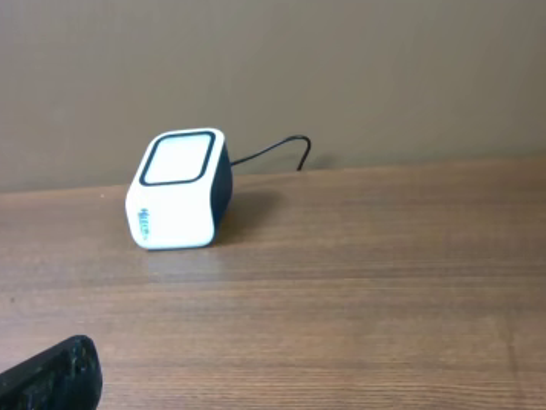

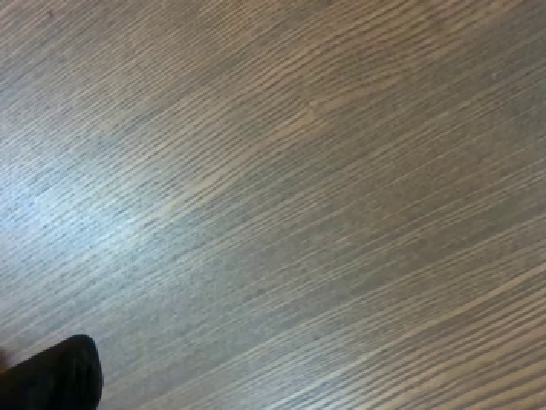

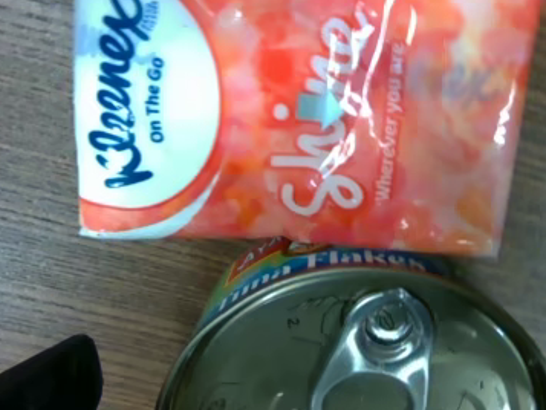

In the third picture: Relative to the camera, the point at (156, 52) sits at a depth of 74 mm.
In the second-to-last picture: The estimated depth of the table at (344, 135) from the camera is 249 mm.
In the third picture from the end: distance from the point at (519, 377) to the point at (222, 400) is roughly 192 mm
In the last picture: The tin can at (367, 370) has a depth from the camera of 87 mm.
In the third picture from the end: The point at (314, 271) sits 446 mm from the camera.
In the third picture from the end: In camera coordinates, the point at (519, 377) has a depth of 301 mm.
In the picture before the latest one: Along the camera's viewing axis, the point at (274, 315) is 279 mm out.
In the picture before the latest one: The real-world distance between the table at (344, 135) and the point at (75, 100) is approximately 144 mm.
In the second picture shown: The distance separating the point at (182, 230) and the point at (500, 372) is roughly 189 mm.
